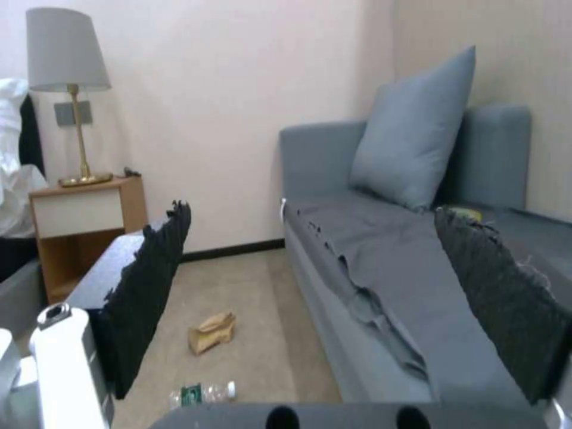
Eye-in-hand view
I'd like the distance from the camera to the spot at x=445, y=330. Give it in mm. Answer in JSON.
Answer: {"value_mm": 472}
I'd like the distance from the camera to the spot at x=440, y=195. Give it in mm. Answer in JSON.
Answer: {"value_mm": 1243}
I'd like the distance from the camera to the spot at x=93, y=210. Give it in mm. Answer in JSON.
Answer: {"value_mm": 1361}
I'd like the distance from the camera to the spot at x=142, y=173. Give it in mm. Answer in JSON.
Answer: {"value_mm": 1693}
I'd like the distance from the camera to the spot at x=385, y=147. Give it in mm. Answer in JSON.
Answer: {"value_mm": 1295}
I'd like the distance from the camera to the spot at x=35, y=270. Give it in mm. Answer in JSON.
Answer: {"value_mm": 1322}
